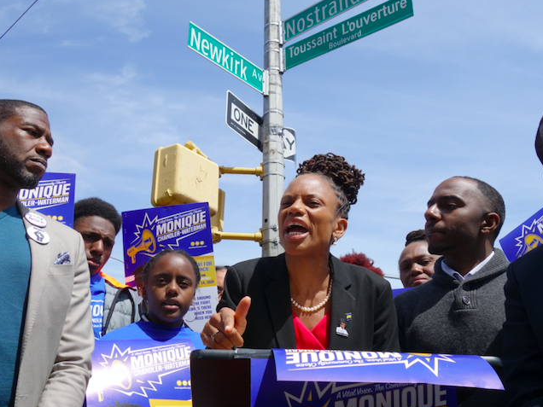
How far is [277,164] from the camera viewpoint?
606 centimetres

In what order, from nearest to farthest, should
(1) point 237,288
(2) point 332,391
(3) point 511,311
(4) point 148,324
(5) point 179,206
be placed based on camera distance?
(2) point 332,391
(3) point 511,311
(1) point 237,288
(4) point 148,324
(5) point 179,206

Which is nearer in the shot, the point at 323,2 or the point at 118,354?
the point at 118,354

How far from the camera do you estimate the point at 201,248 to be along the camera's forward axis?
5496 millimetres

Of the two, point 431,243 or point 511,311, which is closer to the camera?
point 511,311

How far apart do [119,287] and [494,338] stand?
3.26 m

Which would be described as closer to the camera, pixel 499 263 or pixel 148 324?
pixel 499 263

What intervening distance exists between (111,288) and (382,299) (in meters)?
2.83

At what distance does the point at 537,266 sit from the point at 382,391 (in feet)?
2.93

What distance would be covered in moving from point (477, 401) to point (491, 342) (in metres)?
0.32

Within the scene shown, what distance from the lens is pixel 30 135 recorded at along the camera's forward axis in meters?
2.70

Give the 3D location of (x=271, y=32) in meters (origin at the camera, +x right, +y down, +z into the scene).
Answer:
(-0.01, -1.98, 6.41)

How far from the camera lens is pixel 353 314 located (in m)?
2.58

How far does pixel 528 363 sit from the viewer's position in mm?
1979

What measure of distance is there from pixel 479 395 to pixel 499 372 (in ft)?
2.36

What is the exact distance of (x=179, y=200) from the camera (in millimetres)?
6131

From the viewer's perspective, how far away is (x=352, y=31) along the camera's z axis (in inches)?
236

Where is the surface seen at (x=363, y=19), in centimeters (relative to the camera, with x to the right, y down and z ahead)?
(98, -198, 597)

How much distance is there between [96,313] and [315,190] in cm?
248

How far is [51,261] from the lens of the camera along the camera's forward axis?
2.48 m

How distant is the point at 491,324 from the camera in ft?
9.01

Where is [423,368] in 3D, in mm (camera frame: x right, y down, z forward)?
(426, 461, 1576)

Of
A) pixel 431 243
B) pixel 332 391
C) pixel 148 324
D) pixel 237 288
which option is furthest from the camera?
pixel 148 324
